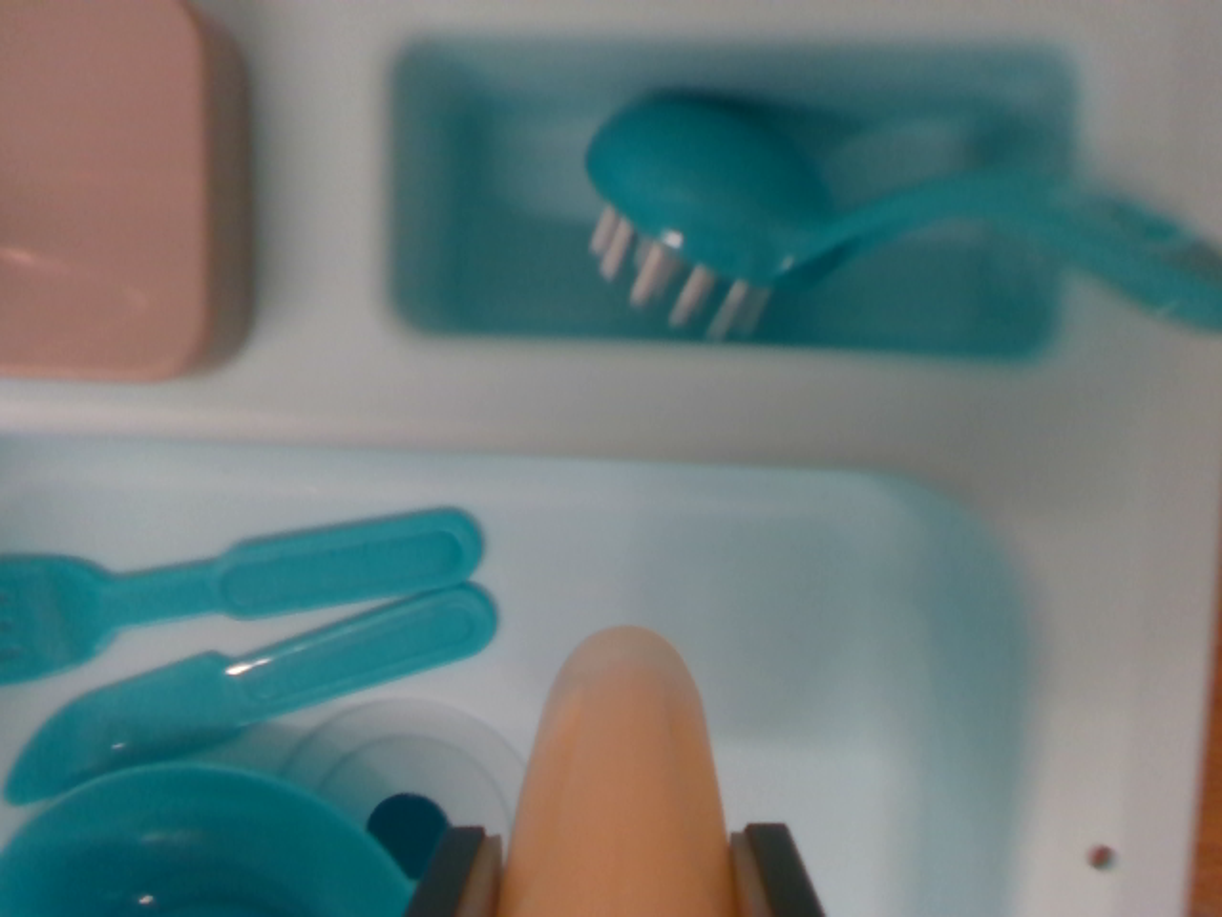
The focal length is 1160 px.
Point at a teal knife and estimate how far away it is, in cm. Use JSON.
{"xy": [268, 684], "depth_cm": 23.1}
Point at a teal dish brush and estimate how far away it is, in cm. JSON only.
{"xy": [726, 191], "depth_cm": 16.7}
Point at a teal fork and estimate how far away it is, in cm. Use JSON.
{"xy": [230, 574], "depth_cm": 22.8}
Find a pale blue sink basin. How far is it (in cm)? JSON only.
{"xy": [860, 631], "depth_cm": 22.6}
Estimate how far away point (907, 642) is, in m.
0.222
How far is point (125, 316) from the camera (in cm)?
14.8
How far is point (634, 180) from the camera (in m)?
0.168
